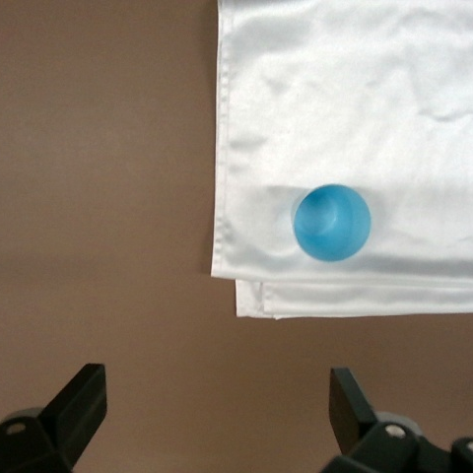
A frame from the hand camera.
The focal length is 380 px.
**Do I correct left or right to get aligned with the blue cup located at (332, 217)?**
Right

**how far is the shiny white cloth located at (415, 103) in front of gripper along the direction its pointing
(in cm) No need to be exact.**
28 centimeters

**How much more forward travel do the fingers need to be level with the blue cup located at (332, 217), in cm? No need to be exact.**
25 centimeters

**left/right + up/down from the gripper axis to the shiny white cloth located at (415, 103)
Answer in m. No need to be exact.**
Right by 0.20 meters and up by 0.19 meters

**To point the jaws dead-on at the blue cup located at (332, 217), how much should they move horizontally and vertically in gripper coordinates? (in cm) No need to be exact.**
Right by 11 centimeters and up by 7 centimeters

